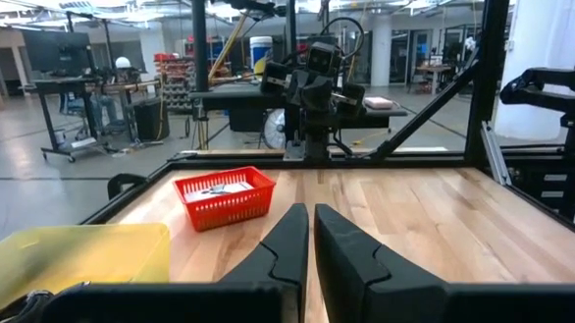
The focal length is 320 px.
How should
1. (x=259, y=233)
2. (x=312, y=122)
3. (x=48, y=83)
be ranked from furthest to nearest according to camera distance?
(x=48, y=83) > (x=312, y=122) > (x=259, y=233)

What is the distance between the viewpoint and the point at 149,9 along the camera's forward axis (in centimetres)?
426.9

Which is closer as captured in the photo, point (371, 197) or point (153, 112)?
point (371, 197)

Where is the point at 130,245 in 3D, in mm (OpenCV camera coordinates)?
(-197, 106, 394)

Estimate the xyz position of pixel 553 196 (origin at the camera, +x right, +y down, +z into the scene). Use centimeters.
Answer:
(68.3, 9.1, 82.1)

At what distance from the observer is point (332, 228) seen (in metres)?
0.09

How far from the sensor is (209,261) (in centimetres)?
44.9

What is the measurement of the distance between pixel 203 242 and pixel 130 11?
477.9 centimetres

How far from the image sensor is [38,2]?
4.08 m

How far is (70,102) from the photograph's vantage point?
3.62 metres

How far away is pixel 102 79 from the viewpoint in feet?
11.81

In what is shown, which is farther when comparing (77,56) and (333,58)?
(77,56)

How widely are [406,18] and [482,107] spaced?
4.00 meters

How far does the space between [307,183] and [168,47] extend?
4454 millimetres

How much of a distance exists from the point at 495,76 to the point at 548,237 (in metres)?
0.37

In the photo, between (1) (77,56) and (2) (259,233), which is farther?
(1) (77,56)

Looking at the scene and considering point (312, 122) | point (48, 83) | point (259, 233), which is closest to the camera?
point (259, 233)

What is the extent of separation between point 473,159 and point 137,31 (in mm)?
4732

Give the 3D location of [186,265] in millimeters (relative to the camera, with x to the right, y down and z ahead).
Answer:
(-140, 144, 440)

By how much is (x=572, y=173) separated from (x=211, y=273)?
0.89 meters

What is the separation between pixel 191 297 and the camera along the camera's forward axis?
0.04 m

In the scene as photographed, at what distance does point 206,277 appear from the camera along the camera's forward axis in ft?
1.37

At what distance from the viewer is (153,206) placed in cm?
62.2
